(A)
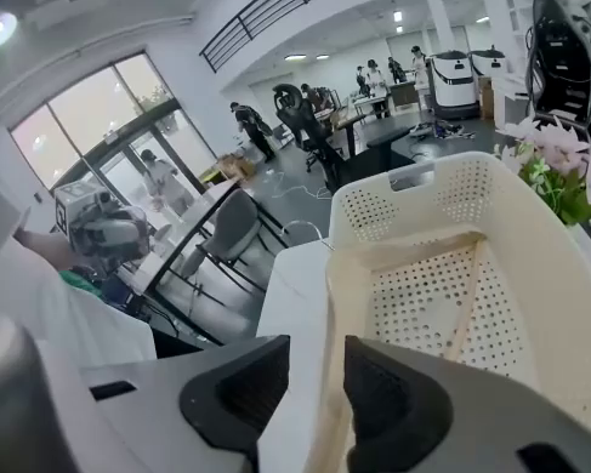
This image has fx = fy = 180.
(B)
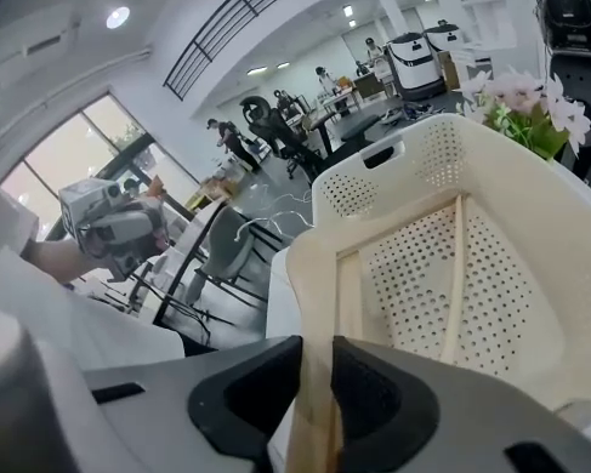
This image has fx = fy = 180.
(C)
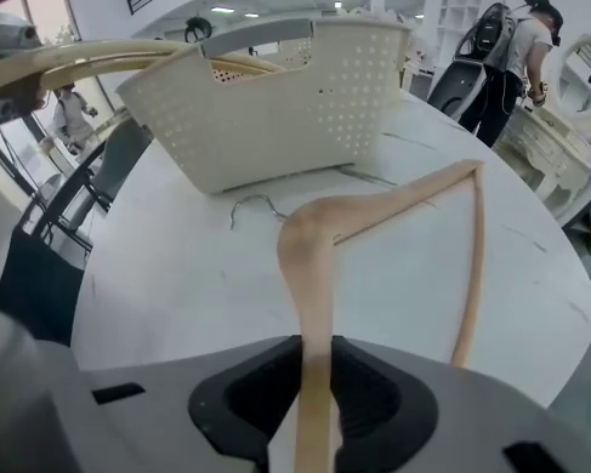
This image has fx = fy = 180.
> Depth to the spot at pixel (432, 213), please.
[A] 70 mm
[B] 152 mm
B
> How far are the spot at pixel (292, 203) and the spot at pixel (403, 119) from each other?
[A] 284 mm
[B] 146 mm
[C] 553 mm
A
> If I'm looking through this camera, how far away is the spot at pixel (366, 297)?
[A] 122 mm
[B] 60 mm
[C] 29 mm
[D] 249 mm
A
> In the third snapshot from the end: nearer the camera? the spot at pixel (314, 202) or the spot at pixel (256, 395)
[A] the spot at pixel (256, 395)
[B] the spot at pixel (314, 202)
A
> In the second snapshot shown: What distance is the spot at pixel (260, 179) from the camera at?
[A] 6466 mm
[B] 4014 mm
B
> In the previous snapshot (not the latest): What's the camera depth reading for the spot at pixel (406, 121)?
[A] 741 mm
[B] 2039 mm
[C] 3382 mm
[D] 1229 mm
B
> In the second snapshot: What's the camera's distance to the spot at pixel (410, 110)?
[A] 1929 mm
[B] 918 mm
A
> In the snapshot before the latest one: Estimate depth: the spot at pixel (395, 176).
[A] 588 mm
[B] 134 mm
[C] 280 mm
C
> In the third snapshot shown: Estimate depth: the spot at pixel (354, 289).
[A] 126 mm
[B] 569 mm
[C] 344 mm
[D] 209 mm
A
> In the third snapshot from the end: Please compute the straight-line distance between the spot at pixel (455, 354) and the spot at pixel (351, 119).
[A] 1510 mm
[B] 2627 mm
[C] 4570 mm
A
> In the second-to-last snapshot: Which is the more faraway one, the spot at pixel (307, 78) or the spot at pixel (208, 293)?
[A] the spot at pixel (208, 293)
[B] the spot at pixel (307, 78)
B
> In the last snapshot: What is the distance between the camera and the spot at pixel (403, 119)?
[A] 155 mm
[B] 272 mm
B
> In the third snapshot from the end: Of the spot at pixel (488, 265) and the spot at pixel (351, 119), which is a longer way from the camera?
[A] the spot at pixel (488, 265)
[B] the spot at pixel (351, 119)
B
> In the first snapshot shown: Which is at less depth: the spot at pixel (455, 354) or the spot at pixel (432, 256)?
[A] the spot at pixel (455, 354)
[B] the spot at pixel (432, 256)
A
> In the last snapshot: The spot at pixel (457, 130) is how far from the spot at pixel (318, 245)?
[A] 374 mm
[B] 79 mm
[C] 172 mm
A
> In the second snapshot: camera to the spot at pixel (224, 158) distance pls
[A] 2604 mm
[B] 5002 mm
B
